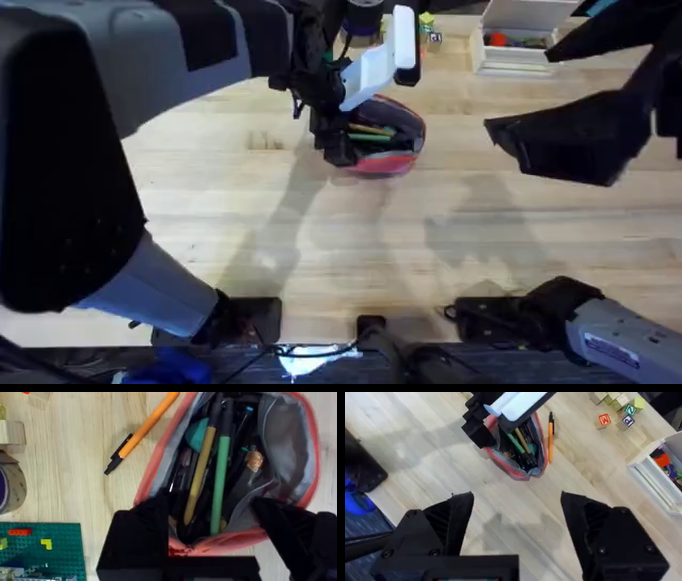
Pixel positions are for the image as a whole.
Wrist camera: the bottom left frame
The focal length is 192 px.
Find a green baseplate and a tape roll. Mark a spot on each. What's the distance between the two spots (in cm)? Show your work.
Green baseplate: pixel (39, 549), depth ≈ 29.7 cm
Tape roll: pixel (10, 486), depth ≈ 26.7 cm
Offset in the image plane ≈ 10.0 cm
Depth offset = 29.7 − 26.7 = 3.0 cm
Straight-line distance = √(offset in the image plane² + depth offset²) = √(10.0² + 3.0²) = 10.4 cm
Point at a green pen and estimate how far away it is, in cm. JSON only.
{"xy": [221, 478], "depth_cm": 21.1}
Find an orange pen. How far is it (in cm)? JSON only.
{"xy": [145, 428], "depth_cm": 23.9}
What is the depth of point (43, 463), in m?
0.278
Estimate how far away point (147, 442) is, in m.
0.250
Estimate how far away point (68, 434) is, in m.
0.265
